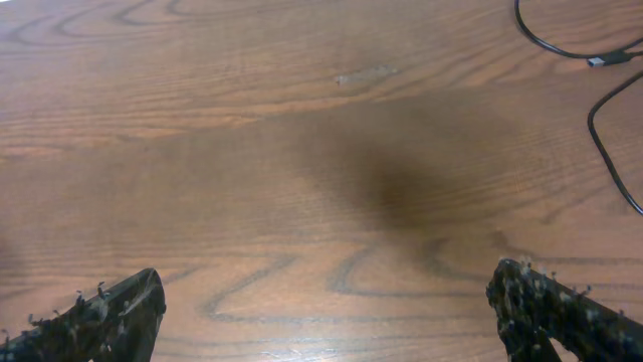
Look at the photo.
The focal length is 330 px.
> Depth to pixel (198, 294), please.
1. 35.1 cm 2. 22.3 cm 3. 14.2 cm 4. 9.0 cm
1.
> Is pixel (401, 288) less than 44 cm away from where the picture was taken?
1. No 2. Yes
2.
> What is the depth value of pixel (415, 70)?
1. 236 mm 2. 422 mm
2.
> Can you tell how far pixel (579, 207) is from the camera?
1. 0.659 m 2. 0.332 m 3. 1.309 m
2.
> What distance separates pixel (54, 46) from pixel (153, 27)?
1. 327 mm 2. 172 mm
2.
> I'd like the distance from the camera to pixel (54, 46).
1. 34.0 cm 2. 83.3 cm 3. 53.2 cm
3.
